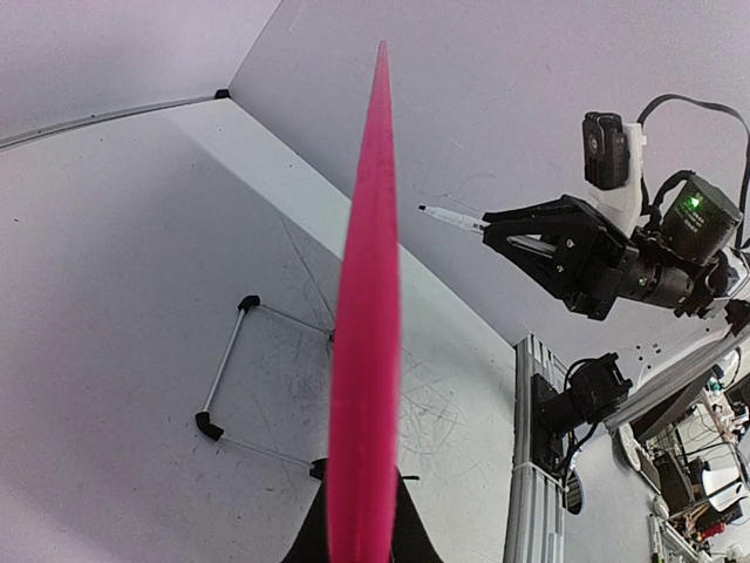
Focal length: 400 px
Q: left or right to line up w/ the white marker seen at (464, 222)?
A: right
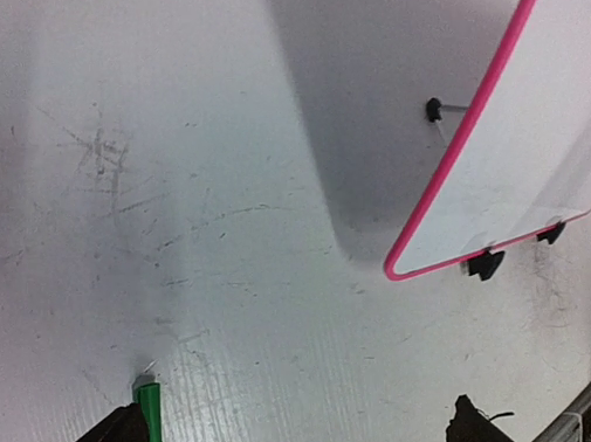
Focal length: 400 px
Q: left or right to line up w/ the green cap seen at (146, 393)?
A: left
